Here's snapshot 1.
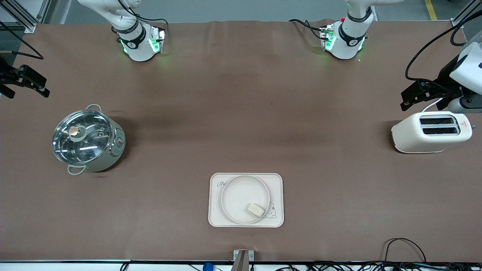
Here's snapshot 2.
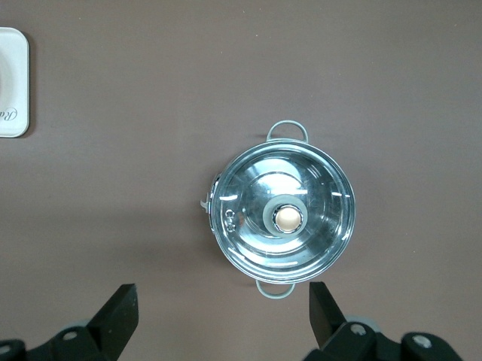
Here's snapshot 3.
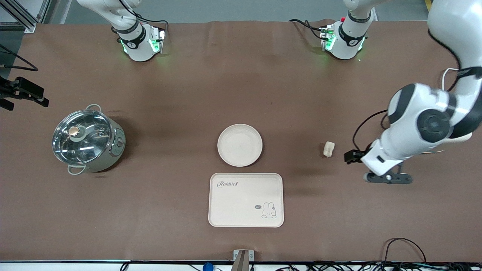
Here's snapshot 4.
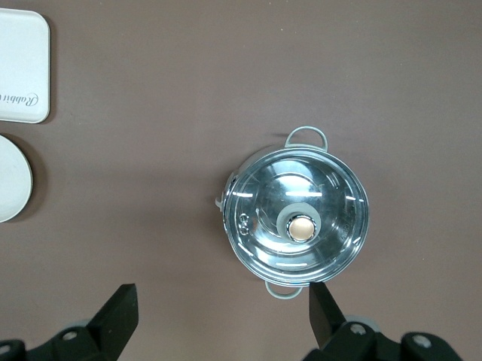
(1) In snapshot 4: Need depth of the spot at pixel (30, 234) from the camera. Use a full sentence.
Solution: Along the camera's viewing axis, the spot at pixel (30, 234) is 64.7 centimeters out.
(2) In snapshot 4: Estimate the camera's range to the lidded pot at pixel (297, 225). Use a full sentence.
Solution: The lidded pot at pixel (297, 225) lies at roughly 43.6 centimeters from the camera.
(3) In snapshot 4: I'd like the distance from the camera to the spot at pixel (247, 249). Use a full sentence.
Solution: Seen from the camera, the spot at pixel (247, 249) lies at a depth of 51.0 centimeters.
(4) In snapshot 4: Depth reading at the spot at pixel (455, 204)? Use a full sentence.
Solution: Seen from the camera, the spot at pixel (455, 204) lies at a depth of 60.7 centimeters.
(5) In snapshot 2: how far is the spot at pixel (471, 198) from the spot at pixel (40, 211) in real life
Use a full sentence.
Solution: A straight line from the spot at pixel (40, 211) to the spot at pixel (471, 198) would be 91.7 centimeters long.
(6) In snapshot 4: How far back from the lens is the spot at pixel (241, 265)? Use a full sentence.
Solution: The z-distance from the camera to the spot at pixel (241, 265) is 64.2 centimeters.
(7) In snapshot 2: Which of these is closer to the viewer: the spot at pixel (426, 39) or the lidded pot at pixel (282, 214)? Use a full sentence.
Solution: Checking the spot at pixel (426, 39) against the lidded pot at pixel (282, 214), the one with less depth is the lidded pot at pixel (282, 214).
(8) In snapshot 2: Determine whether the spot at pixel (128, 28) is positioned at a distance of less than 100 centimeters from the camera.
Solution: Yes
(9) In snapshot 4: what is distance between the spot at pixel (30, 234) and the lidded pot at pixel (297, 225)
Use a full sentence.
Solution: From the spot at pixel (30, 234) to the lidded pot at pixel (297, 225) it is 59.7 centimeters.
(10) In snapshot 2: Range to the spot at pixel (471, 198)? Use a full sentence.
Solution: The distance from the camera to the spot at pixel (471, 198) is 61.7 centimeters.
